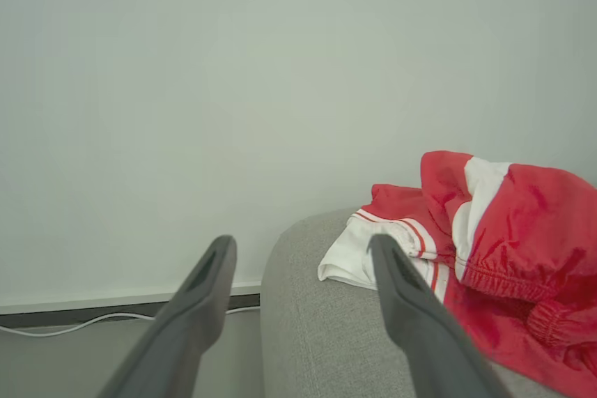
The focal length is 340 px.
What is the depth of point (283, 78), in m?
0.479
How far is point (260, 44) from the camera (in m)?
0.452
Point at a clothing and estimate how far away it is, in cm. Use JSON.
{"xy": [580, 273], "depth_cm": 19.5}
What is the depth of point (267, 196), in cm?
57.7
